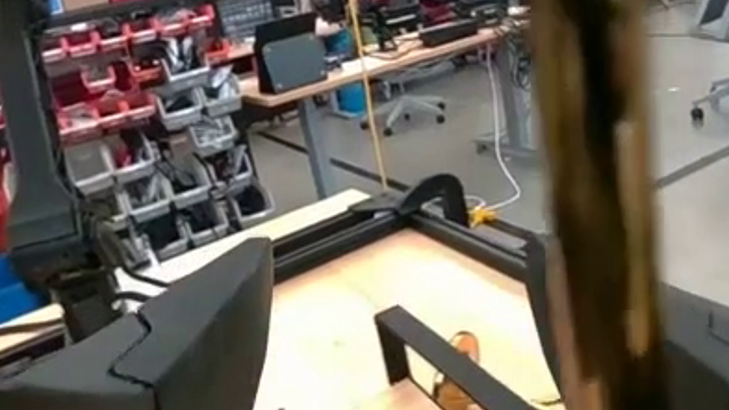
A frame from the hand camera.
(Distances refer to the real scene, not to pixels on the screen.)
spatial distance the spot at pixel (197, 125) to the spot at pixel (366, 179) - 1.38 m
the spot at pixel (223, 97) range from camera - 2.16 m
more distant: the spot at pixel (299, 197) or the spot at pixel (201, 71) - the spot at pixel (299, 197)
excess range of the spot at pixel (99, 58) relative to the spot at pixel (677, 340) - 1.94 m
